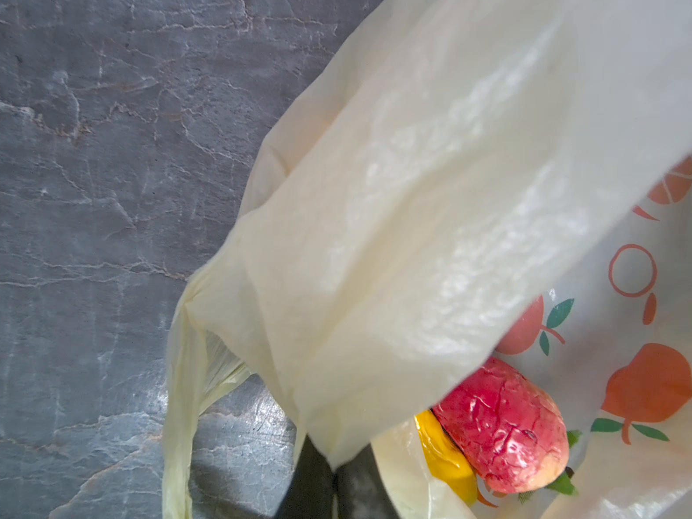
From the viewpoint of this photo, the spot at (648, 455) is 14.9 cm away.
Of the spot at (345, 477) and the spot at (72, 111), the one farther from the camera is the spot at (72, 111).
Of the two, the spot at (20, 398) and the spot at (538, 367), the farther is the spot at (538, 367).
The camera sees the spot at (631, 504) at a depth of 13.8 cm.
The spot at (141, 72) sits 12.7 cm from the camera.
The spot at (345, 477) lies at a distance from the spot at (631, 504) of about 15.6 cm.
